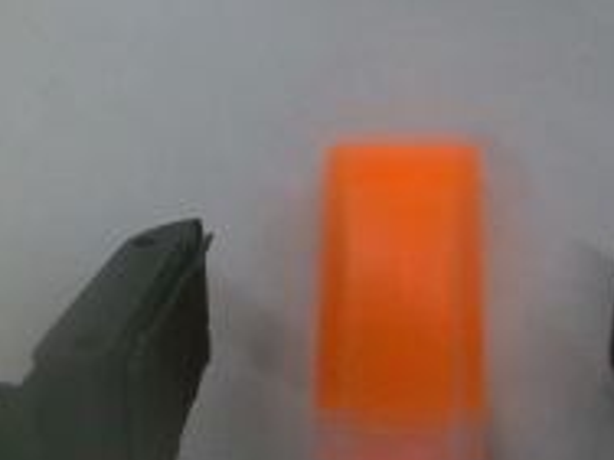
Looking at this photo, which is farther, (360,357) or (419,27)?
(419,27)

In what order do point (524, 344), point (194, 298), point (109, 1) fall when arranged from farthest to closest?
1. point (109, 1)
2. point (524, 344)
3. point (194, 298)

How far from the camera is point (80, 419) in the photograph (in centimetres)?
6.6

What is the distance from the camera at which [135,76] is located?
12.8 centimetres

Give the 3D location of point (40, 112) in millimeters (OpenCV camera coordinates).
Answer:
(-47, -21, 129)

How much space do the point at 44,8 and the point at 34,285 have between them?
0.169ft

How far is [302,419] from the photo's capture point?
0.365 ft

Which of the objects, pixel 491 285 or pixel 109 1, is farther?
pixel 109 1

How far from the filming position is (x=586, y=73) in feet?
0.378

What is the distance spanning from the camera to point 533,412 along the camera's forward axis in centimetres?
10.6

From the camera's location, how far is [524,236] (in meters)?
0.112

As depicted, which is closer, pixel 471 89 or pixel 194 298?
pixel 194 298

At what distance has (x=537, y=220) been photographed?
0.367 ft

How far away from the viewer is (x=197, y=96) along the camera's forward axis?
4.92 inches

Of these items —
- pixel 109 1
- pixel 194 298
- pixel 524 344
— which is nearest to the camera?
pixel 194 298

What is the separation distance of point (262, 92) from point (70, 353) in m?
0.069

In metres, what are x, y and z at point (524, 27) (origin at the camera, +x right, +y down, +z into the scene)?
(0.037, -0.034, 0.118)

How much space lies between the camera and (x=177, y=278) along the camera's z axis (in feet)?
0.271

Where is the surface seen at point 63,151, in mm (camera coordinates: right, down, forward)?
(-42, -14, 127)

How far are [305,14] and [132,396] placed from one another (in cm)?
8.1

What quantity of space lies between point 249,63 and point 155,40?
0.060 ft

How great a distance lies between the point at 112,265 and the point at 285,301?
3.8cm
